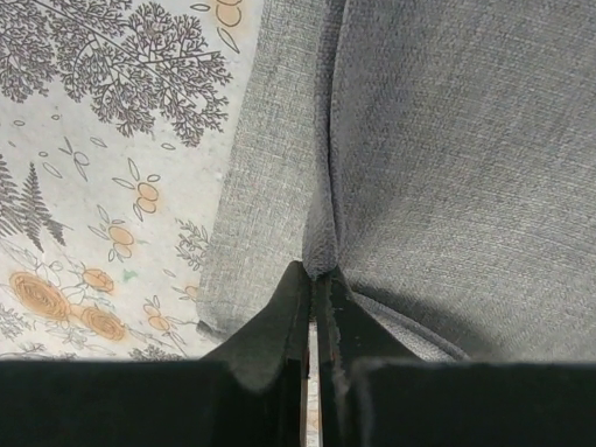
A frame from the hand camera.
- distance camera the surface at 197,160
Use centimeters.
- 19.3 cm
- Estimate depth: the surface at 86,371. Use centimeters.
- 3.4 cm
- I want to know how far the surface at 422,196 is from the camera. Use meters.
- 0.162 m
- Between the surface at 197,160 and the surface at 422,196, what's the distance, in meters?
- 0.086 m
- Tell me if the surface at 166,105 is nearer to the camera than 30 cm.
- yes
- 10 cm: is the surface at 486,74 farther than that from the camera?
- yes
